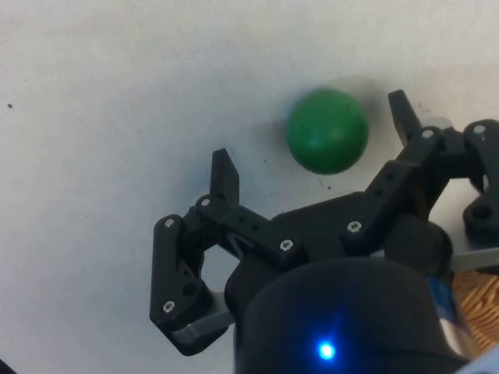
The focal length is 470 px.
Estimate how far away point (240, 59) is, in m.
0.248
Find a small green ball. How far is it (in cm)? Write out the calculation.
Pixel: (328, 128)
Endpoints: (327, 89), (327, 173)
Apparent size = 173 - 89 = 84 px
Physical size ~ 4.2 cm
Depth = focal length * physical size / apparent size = 470 * 4.2 / 84 = 23.5 cm
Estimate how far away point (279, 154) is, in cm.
28.4
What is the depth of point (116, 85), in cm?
26.1
